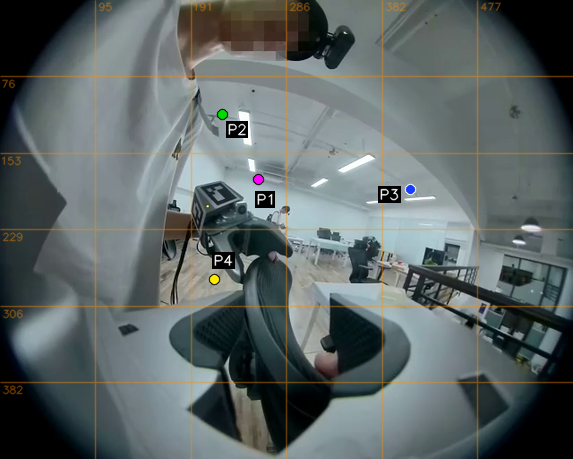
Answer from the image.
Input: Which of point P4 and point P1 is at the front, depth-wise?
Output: point P4
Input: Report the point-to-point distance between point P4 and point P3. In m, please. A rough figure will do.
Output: 6.5 m
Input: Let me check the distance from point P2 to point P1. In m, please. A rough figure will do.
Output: 3.0 m
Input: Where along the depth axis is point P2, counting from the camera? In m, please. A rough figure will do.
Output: 2.3 m
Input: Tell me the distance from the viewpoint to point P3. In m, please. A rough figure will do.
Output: 3.9 m
